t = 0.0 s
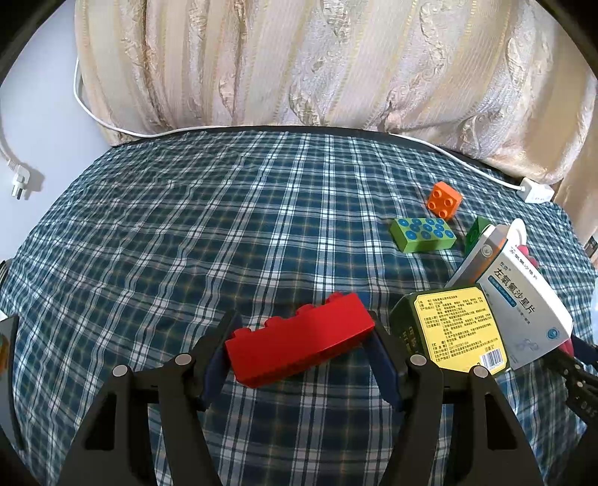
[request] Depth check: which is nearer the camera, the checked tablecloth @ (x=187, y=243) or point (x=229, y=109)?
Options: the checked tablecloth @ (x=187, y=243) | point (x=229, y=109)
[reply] the checked tablecloth @ (x=187, y=243)
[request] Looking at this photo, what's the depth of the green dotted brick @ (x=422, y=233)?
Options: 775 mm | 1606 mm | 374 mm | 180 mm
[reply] 180 mm
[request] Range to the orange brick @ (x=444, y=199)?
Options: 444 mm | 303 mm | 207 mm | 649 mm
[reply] 207 mm
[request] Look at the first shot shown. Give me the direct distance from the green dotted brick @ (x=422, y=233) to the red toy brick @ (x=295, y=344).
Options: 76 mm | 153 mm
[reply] 153 mm
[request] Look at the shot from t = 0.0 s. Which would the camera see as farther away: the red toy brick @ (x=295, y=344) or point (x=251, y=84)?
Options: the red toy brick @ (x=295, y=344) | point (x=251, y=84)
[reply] point (x=251, y=84)
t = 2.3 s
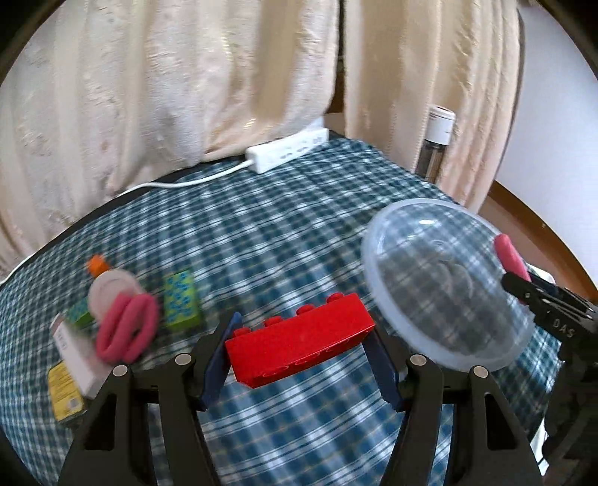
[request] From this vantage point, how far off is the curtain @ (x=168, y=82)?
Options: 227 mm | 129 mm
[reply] 227 mm
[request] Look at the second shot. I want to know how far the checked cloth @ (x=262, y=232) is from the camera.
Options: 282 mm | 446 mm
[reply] 282 mm
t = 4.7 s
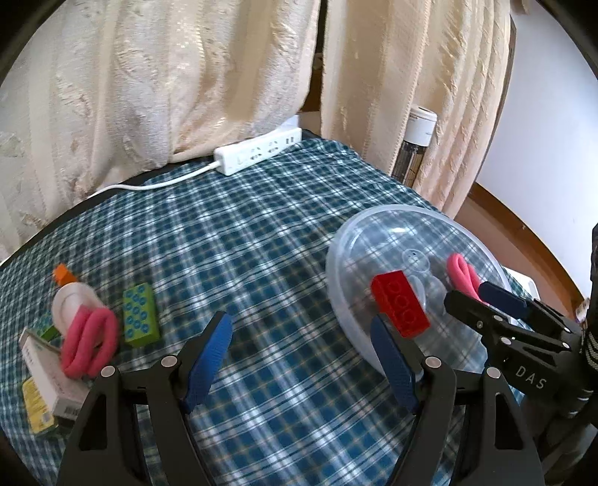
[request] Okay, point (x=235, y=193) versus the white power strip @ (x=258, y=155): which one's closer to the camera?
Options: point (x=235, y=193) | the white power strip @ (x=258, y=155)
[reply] point (x=235, y=193)
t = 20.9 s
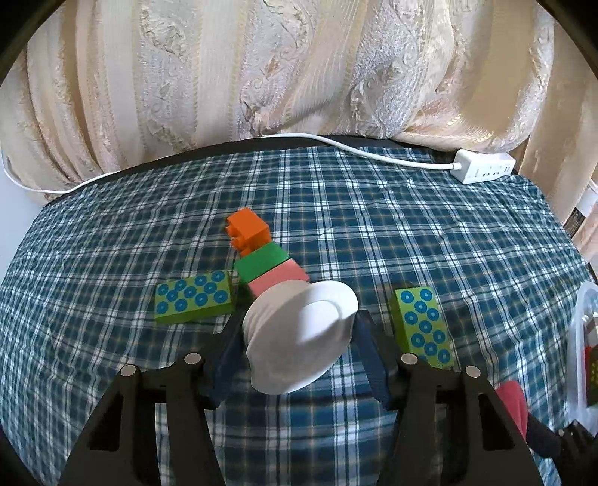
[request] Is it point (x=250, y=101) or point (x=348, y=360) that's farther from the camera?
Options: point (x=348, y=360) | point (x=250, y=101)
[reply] point (x=250, y=101)
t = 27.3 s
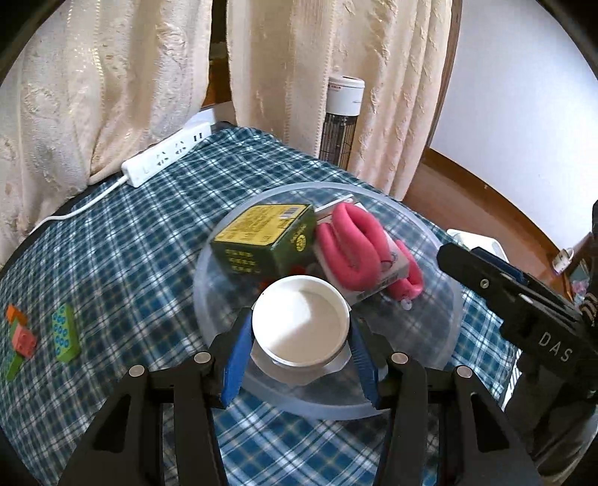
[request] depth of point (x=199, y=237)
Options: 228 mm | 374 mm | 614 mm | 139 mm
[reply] 228 mm
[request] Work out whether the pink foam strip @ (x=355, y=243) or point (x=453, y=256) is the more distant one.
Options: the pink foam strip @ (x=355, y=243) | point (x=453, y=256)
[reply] the pink foam strip @ (x=355, y=243)
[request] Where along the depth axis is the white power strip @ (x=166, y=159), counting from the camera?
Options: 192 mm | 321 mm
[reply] 321 mm
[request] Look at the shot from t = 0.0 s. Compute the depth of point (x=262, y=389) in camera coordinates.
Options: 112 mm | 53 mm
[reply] 112 mm
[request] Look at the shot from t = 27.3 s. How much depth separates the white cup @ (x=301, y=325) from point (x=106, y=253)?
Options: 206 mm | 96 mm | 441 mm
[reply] 96 mm
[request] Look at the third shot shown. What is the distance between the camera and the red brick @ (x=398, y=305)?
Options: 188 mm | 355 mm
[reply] 188 mm
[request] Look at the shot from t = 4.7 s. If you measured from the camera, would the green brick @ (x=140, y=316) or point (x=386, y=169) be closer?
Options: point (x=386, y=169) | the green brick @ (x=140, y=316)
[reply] the green brick @ (x=140, y=316)
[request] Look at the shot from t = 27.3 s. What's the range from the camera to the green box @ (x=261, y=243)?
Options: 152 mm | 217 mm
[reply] 152 mm
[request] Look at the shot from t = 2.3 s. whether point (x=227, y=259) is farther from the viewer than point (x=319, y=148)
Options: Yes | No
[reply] No
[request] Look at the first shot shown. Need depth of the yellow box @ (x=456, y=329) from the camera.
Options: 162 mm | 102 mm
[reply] 102 mm
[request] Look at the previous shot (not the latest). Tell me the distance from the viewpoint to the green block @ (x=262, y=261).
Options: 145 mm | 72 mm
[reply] 145 mm
